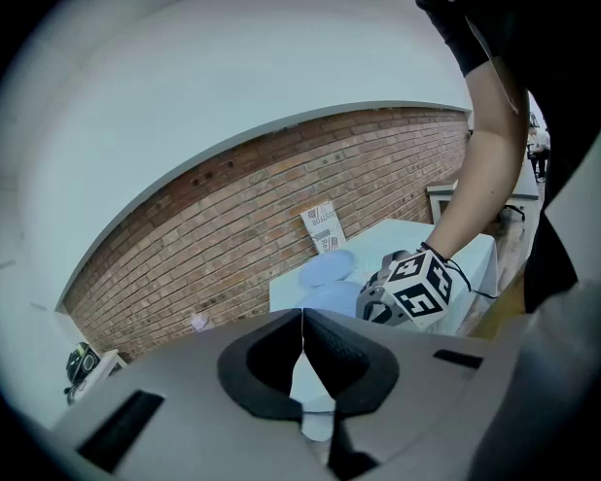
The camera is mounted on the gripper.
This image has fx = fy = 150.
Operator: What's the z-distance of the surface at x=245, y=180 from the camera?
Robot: 26.0 in.
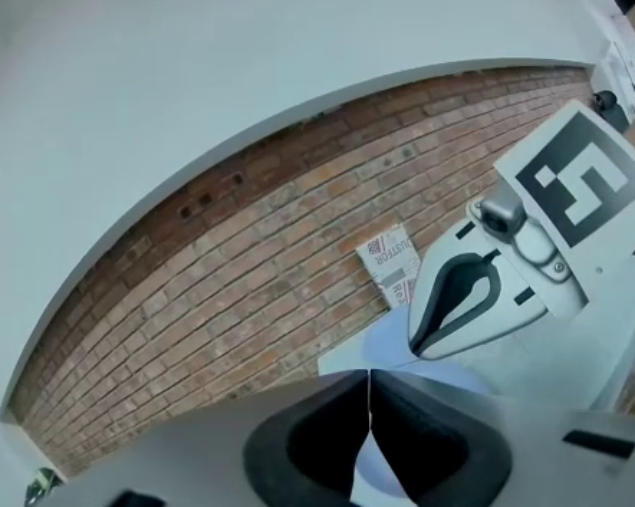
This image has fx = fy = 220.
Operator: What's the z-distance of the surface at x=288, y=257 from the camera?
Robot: 27.2 in.
